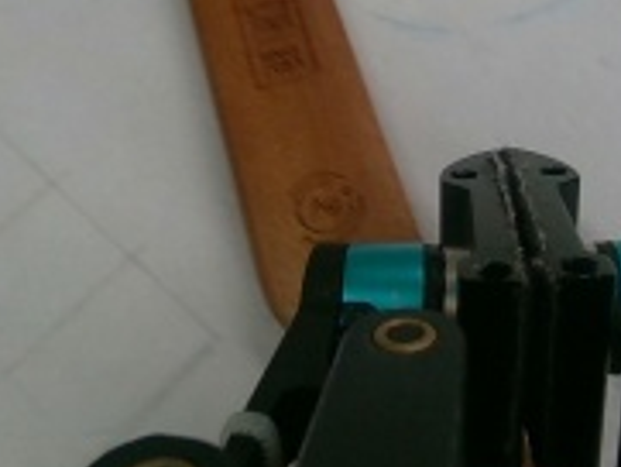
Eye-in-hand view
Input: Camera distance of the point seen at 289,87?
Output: 10.6 cm
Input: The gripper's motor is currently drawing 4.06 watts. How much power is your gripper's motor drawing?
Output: My gripper's motor is drawing 4.06 watts.
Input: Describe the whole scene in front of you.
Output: A brown, wood-like strip with rounded corners and stamped marks runs from the top of the view down behind my gripper. The surface beneath it is whitish, with faint lines drawn on it. My gripper is mostly black with teal parts and fills the lower right.
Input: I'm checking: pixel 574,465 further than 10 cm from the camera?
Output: no
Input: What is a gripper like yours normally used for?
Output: It is normally used for grasping and holding objects.
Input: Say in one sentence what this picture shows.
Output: A flat brown strip with stamped markings lies on a pale surface, with a black and teal gripper in front of it.
